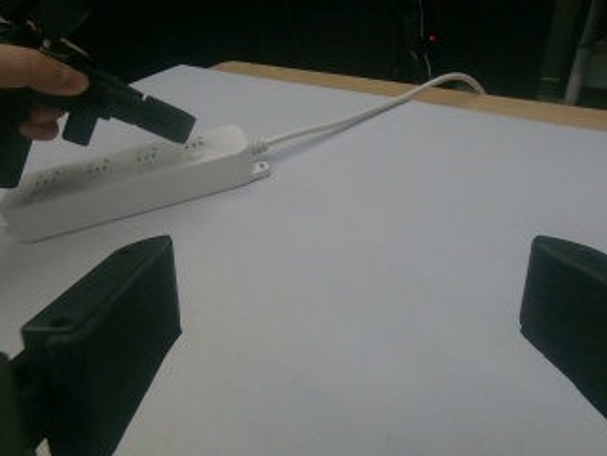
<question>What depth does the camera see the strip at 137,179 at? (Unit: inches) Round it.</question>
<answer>13 inches</answer>
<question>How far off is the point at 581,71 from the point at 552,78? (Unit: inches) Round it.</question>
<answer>5 inches</answer>
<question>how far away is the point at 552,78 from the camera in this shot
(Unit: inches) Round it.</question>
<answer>64 inches</answer>
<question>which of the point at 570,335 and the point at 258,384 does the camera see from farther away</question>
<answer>the point at 258,384</answer>
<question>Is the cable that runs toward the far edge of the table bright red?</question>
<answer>No, the cable is white.</answer>
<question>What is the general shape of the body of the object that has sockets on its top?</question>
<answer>A long rectangular block.</answer>
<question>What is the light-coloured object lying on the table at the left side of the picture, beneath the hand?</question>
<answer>A power strip.</answer>
